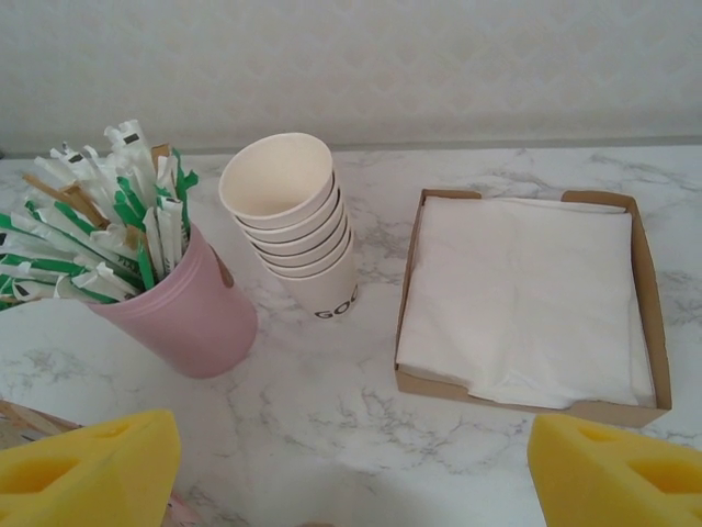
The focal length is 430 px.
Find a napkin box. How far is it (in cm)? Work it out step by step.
Position in the image: (527, 302)
Edges: (404, 283), (660, 315)
Size in pixels = sqrt((660 - 404)^2 + (315 - 283)^2) = 258 px
Real size ≈ 21.6 cm
Depth = focal length * real size / size in pixels = 430 * 21.6 / 258 = 36.0 cm
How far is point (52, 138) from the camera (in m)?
0.723
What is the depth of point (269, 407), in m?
0.421
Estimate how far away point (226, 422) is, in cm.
42.0
